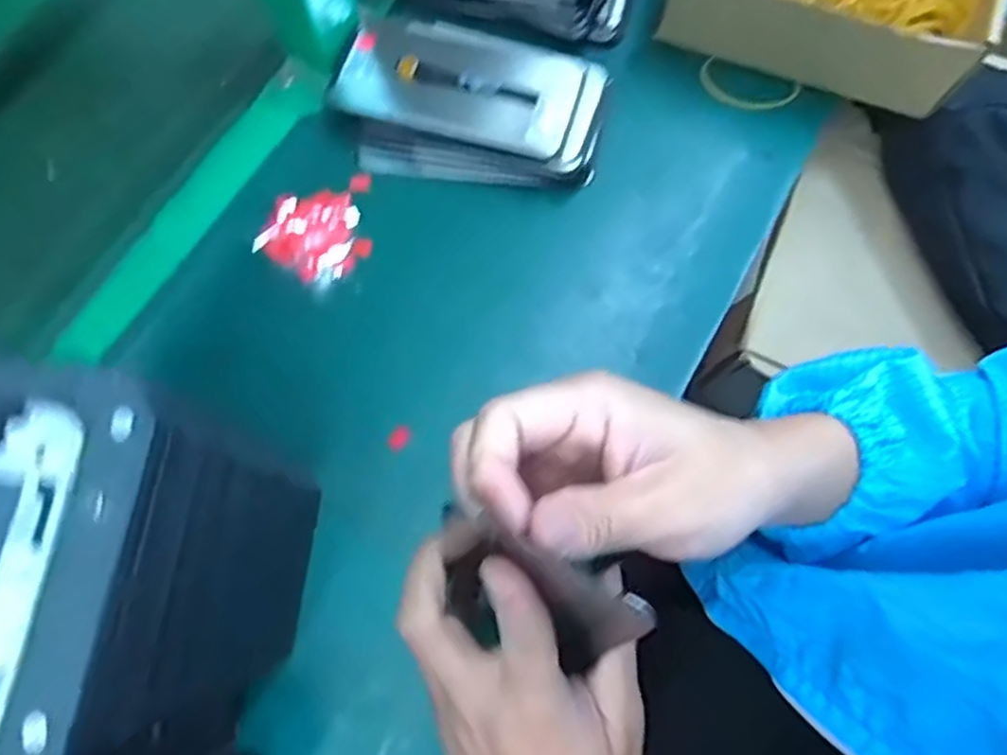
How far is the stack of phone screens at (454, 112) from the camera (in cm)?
46.3
